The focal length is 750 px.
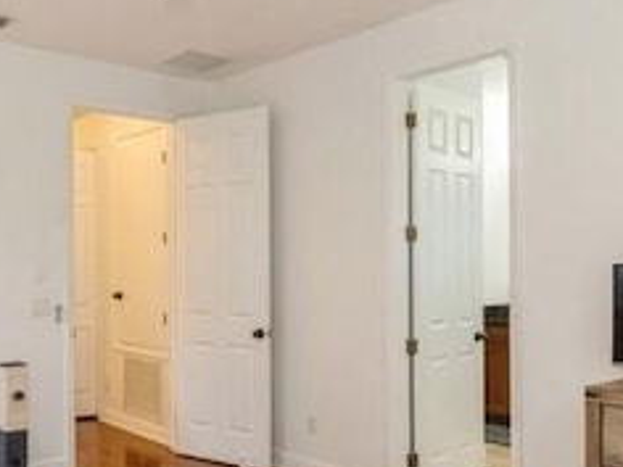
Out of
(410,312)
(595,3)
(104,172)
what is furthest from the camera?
(104,172)

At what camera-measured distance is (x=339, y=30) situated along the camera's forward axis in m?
4.31

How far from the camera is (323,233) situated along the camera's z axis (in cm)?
457

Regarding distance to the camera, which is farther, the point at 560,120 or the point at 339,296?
the point at 339,296

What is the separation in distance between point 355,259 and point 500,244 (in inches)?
97.3

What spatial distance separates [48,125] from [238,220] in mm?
1316

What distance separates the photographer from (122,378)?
19.8 feet

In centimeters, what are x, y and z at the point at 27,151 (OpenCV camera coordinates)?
(-171, -48, 439)

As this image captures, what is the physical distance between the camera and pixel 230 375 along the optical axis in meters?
4.84

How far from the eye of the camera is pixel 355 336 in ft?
14.3

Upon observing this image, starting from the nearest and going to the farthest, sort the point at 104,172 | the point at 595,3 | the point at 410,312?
the point at 595,3, the point at 410,312, the point at 104,172

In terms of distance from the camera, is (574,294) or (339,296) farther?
(339,296)

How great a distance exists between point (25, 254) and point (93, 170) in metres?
2.16

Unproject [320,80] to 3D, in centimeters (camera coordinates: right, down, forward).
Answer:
(4, -92, 461)

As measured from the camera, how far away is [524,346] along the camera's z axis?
351 cm

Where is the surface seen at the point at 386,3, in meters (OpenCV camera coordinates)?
(0.36, -1.15, 3.88)

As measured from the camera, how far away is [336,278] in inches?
176

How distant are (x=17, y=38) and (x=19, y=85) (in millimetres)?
279

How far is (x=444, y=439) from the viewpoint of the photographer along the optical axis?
14.4ft

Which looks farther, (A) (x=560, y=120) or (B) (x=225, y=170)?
(B) (x=225, y=170)

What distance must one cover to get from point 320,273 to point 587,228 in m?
1.70

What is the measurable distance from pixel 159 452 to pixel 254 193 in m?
1.96

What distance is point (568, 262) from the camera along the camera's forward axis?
340cm
